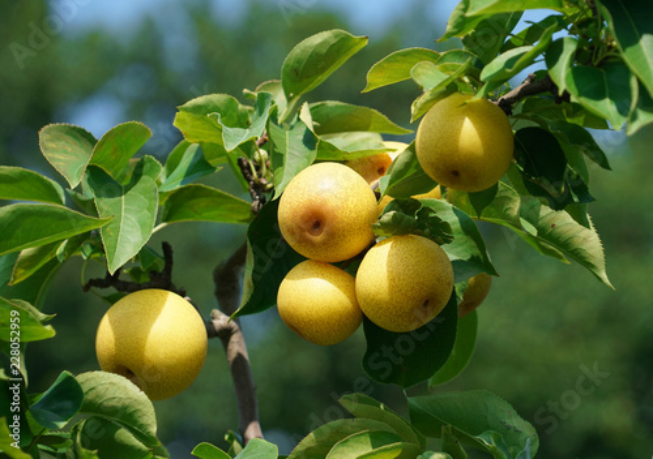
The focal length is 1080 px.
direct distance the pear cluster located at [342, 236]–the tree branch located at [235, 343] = 22.7 cm.
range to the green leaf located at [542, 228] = 80.7 cm.
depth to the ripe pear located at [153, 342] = 79.9 cm.
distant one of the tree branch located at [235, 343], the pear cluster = The tree branch.
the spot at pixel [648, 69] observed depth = 62.2 cm.
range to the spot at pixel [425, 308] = 74.4 cm.
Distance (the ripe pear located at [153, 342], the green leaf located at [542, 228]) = 30.2 cm.
